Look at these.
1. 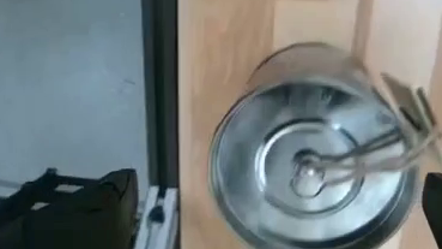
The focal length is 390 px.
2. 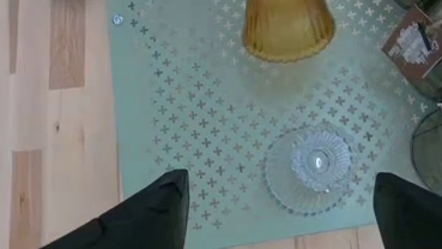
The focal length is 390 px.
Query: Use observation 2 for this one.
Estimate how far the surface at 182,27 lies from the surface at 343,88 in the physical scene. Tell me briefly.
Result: It comes to 146 mm.
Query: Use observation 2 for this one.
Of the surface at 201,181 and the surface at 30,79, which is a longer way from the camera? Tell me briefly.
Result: It would be the surface at 30,79.
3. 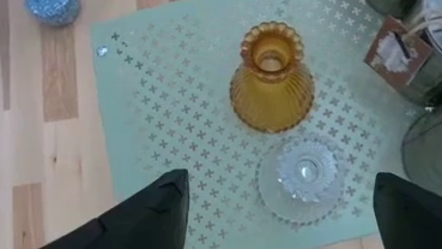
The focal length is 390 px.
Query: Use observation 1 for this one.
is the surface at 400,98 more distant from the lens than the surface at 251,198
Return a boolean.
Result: True
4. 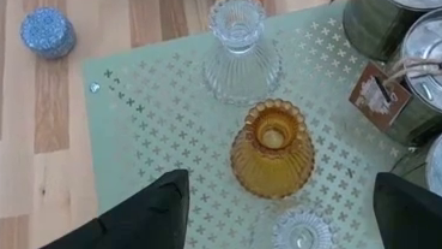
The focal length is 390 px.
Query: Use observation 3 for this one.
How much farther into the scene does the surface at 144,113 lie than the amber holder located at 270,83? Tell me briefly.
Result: 88 mm more distance.
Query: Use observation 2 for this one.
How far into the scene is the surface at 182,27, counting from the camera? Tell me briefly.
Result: Maybe 335 mm.
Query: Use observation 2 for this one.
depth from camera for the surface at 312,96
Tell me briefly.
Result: Roughly 312 mm.
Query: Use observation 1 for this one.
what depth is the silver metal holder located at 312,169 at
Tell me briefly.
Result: Estimated at 133 mm.
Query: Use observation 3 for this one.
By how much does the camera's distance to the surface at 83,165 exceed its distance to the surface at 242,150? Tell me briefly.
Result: 174 mm.
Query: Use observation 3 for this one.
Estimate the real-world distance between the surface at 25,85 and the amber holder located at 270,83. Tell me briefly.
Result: roughly 402 mm
